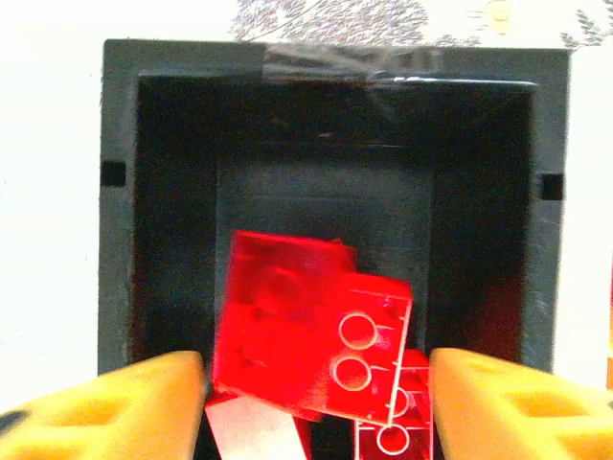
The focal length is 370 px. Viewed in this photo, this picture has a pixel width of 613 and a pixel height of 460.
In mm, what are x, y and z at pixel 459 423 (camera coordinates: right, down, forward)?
(28, 36, 69)

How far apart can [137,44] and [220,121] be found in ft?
0.136

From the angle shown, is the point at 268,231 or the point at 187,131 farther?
the point at 268,231

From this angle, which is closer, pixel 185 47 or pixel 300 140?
pixel 185 47

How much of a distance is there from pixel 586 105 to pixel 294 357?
0.170m

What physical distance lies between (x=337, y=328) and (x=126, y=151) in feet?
0.264

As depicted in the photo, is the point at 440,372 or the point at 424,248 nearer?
the point at 440,372

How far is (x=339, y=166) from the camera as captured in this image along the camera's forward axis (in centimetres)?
16.9

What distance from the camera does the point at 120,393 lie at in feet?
0.233

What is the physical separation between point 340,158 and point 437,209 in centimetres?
4.8

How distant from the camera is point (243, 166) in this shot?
17.0 cm

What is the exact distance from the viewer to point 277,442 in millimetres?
142

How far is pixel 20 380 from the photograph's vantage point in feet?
0.585

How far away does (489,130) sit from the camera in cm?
11.5

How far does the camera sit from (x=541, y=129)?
3.65 inches

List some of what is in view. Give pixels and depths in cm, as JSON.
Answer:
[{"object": "black bin", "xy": [121, 239], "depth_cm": 9.6}]

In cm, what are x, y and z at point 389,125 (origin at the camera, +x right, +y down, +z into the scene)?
(2.9, -3.8, 13.4)

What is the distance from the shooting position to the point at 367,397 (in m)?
0.119
